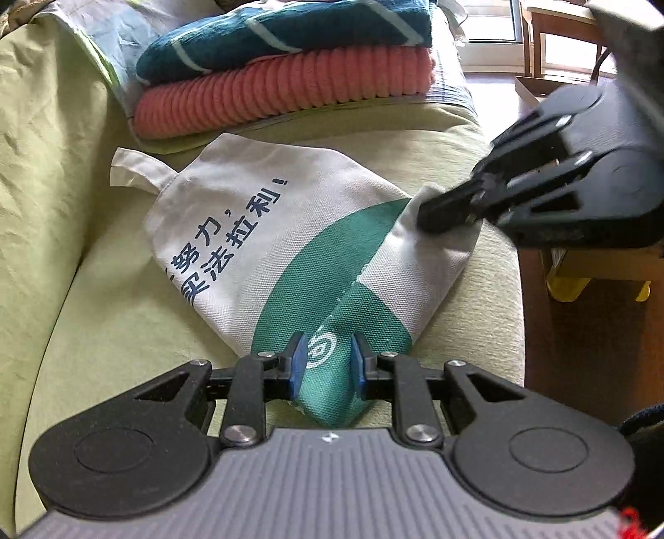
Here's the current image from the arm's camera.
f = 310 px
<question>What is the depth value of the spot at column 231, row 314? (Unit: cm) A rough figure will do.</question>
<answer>~20 cm</answer>
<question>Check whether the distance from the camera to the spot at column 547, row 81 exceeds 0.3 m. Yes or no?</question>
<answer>yes</answer>
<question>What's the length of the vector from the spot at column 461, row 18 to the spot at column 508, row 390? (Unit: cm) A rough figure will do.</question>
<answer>~127 cm</answer>
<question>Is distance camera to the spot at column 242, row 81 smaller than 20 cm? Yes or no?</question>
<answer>no</answer>
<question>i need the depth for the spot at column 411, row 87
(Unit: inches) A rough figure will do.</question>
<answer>~13 in</answer>
